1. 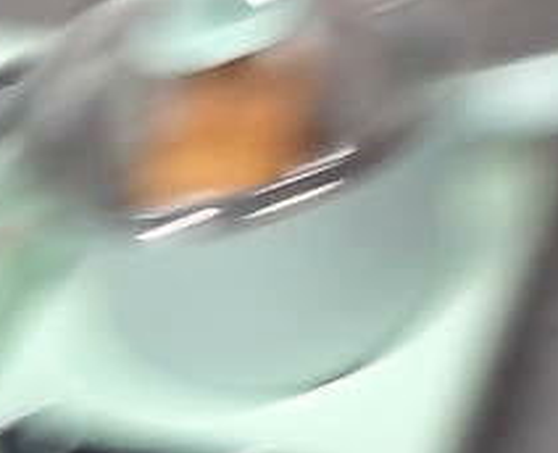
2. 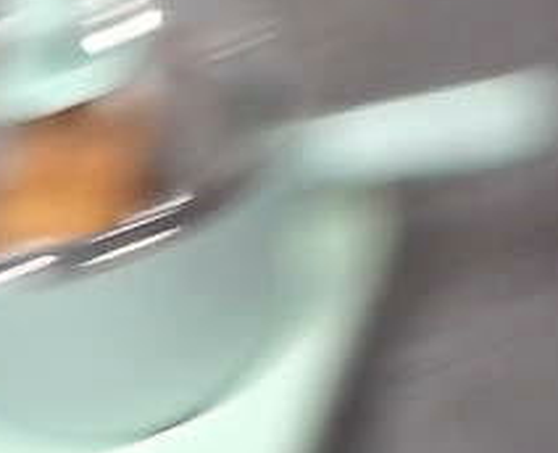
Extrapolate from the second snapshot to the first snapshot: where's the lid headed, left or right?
Right.
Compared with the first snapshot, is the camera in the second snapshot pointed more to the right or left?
Right.
